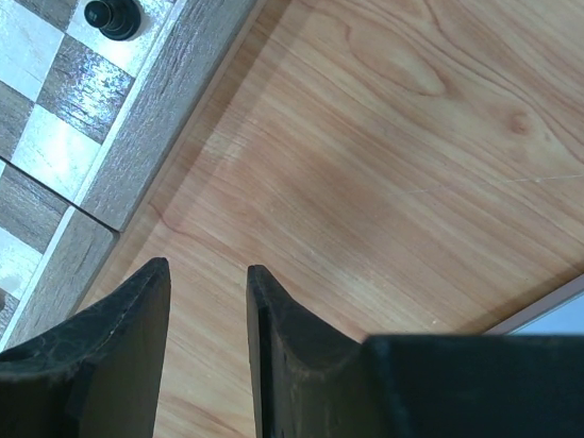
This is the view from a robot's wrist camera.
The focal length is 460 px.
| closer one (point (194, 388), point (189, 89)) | point (189, 89) |
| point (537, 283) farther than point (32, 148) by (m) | 0.042 |
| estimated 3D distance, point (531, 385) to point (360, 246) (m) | 0.174 |
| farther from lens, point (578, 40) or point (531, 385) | point (578, 40) |
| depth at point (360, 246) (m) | 0.209 |
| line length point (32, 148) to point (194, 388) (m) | 0.147 |
